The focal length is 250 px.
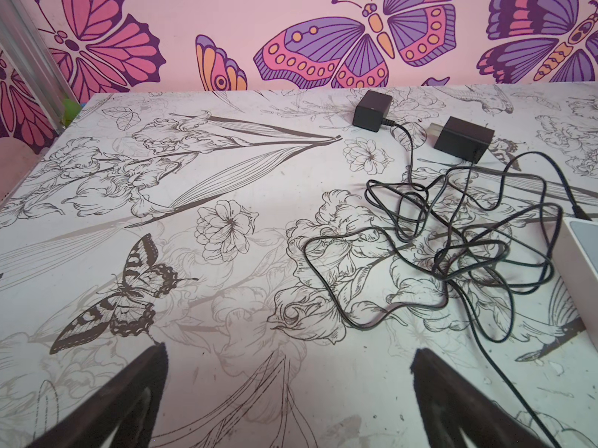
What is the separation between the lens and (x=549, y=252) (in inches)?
8.48

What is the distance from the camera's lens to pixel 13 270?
181mm

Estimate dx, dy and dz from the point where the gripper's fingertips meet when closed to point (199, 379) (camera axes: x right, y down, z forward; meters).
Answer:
(-0.054, 0.037, 0.053)

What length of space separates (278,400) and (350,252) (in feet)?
0.363

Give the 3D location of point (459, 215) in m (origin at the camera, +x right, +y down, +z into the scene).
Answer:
(0.149, -0.007, 0.242)

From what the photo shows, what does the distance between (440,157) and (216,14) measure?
0.334m

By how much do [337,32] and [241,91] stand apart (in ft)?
0.527

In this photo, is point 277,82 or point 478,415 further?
point 277,82

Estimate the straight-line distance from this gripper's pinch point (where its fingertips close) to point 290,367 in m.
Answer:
0.069

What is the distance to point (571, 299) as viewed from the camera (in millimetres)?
196

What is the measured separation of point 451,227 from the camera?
0.217m

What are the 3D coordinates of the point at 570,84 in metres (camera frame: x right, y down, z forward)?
(0.460, -0.222, 0.446)

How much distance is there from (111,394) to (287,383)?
0.103 m

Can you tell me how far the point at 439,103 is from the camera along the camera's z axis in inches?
15.02

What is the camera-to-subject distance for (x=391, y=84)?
0.424 metres

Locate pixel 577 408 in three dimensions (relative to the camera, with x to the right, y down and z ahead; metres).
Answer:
(0.157, 0.098, 0.153)

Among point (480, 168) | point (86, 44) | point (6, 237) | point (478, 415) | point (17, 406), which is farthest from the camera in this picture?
point (86, 44)

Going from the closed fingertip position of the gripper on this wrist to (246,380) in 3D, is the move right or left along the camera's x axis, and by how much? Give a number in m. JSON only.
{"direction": "left", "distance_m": 0.026}

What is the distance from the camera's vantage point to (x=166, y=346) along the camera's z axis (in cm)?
15.7

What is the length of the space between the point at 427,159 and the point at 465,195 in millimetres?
68

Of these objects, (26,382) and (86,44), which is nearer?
(26,382)

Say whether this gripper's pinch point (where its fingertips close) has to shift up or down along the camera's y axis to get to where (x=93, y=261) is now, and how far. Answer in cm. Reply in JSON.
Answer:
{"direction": "up", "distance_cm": 2.2}

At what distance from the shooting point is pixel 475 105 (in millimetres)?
381

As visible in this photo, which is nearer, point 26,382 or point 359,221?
point 26,382

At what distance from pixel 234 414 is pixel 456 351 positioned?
141 millimetres

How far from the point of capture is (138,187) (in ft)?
0.791

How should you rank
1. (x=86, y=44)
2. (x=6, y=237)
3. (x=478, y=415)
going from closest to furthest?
1. (x=478, y=415)
2. (x=6, y=237)
3. (x=86, y=44)
